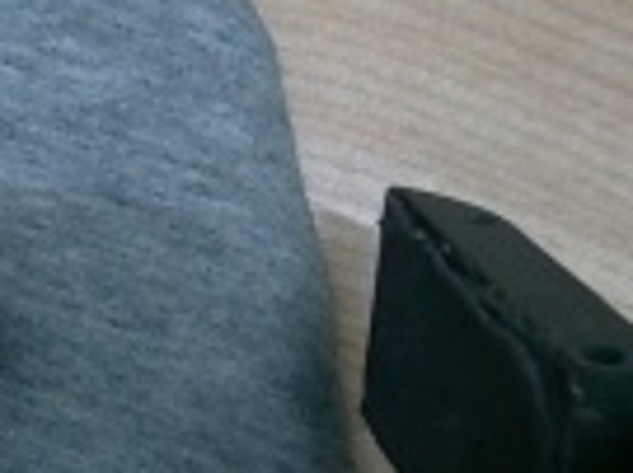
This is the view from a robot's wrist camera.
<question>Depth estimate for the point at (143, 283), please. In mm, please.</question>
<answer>Roughly 106 mm.</answer>
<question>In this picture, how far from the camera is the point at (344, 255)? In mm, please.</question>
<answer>It's about 119 mm away.</answer>
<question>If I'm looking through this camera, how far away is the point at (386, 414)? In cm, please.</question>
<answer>I'd say 10.1 cm.</answer>
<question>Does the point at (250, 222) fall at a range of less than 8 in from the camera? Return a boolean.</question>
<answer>True</answer>
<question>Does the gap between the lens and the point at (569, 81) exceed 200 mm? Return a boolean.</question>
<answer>False</answer>
